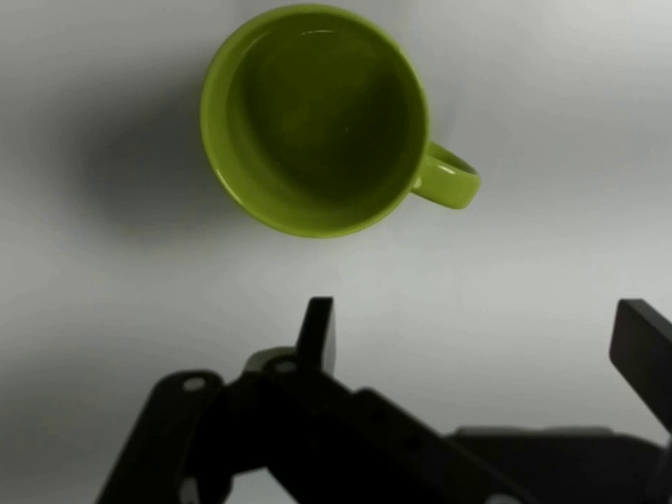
Of the point at column 635, row 216 and the point at column 211, row 107, the camera is closer to the point at column 211, row 107.
Comparing the mug at pixel column 321, row 117 with the point at column 155, row 480, the nearer to the camera is the point at column 155, row 480.
The point at column 547, row 330 sits 33.3 centimeters from the camera.
